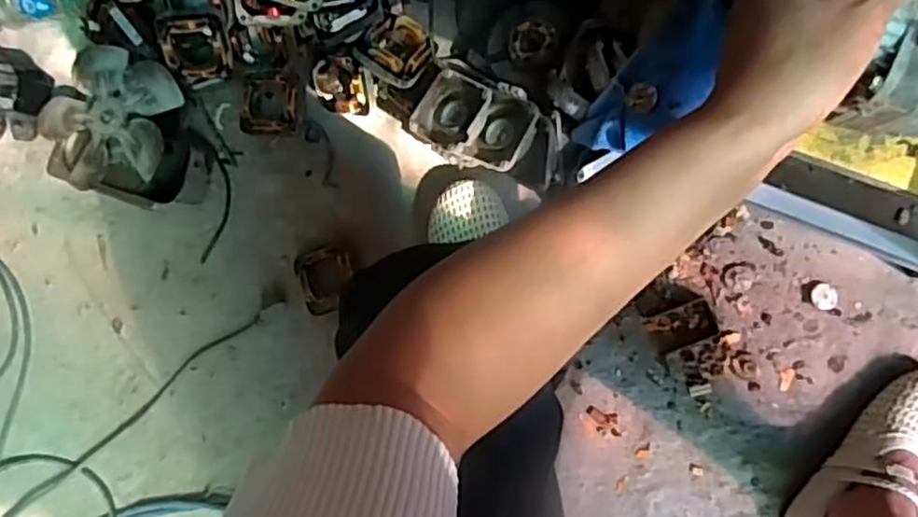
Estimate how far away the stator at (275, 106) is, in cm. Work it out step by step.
Edges: (241, 106), (303, 106)
Real size ≈ 8.2 cm
Size in the image = 303 − 241 = 62 px
Focal length ≈ 700 px
Depth = focal length × real size ÷ size in the image = 700 × 8.2 ÷ 62 = 92.6 cm
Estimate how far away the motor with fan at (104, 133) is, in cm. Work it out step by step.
Edges: (116, 46), (116, 190)
Real size ≈ 19.0 cm
Size in the image = 190 − 46 = 144 px
Depth = focal length × real size ÷ size in the image = 700 × 19.0 ÷ 144 = 92.4 cm
